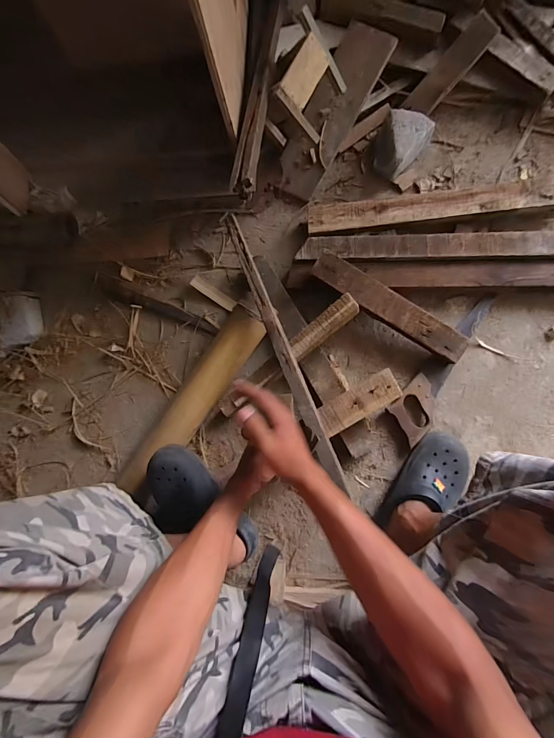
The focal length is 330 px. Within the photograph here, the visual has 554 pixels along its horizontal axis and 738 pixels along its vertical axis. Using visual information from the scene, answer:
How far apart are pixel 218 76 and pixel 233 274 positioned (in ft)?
1.219

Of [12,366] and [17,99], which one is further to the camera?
[17,99]

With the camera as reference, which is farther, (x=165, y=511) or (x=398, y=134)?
(x=398, y=134)

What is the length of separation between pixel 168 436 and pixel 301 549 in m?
0.376

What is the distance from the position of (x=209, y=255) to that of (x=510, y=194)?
70.0 centimetres

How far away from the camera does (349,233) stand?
2.567ft

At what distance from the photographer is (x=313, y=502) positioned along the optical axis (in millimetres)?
408

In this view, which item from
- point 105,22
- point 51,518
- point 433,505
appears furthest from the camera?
point 105,22

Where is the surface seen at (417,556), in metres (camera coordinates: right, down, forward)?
(0.186, 0.247, 0.440)

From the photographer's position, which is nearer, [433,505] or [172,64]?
[433,505]

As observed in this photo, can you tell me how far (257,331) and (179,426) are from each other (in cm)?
26.8

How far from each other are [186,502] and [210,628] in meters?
0.259

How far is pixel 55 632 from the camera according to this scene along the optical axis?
0.310 m

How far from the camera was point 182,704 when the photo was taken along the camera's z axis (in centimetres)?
33.8

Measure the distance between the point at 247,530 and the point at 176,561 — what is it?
0.276m

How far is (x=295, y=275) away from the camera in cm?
77.9

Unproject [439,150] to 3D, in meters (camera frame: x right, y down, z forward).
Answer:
(0.398, -0.535, 0.817)

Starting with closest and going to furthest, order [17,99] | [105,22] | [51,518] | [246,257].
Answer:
[51,518], [246,257], [105,22], [17,99]

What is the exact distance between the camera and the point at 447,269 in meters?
0.736

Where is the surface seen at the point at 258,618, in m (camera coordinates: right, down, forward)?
(-0.022, 0.304, 0.408)

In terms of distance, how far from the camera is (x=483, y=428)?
2.377ft

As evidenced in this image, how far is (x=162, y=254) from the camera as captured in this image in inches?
33.93

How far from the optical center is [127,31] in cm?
79.7
